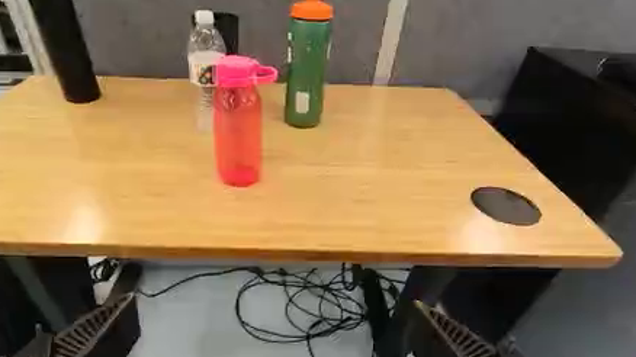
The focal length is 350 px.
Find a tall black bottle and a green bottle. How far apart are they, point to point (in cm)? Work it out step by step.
Tall black bottle: at (58, 28), depth ~ 64.3 cm
Green bottle: at (308, 71), depth ~ 60.9 cm
Difference in the image plane ~ 47.4 cm
Depth difference = 64.3 - 60.9 = 3.4 cm
Total distance = sqrt(difference in the image plane**2 + depth difference**2) = sqrt(47.4**2 + 3.4**2) = 47.5 cm
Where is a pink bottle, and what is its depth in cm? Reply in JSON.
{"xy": [238, 135], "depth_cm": 47.0}
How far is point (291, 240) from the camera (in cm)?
43.5
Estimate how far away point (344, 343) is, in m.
1.062
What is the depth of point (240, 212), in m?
0.474
